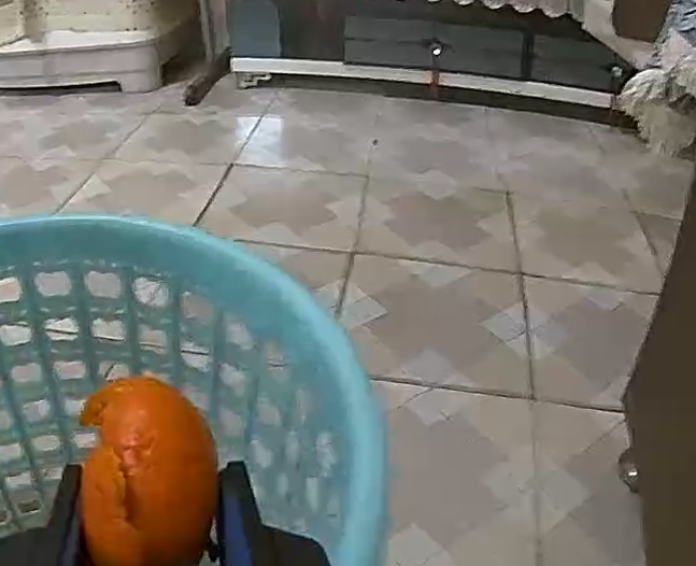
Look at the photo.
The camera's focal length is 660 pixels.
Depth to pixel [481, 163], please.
About 1.515 meters.
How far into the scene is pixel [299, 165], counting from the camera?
About 1.463 meters.
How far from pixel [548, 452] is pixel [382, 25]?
About 1.298 meters.
